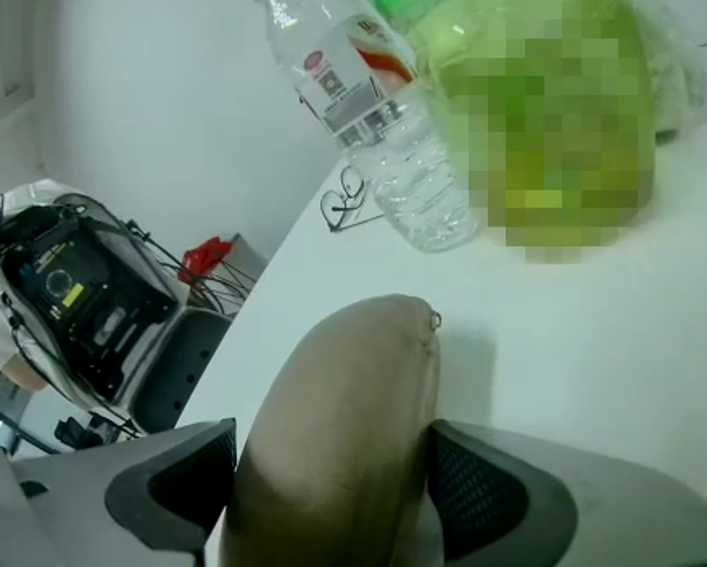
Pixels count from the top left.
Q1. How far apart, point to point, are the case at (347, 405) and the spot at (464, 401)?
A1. Approx. 76 mm

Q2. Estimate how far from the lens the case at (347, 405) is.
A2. Approx. 71 mm

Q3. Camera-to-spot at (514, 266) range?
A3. Approx. 144 mm

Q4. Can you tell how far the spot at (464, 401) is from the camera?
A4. Approx. 113 mm

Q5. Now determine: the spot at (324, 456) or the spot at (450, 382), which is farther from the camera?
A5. The spot at (450, 382)

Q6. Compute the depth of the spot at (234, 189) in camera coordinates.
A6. Approx. 1145 mm

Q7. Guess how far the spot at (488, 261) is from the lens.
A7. Approx. 159 mm

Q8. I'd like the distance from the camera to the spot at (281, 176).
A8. Approx. 1048 mm

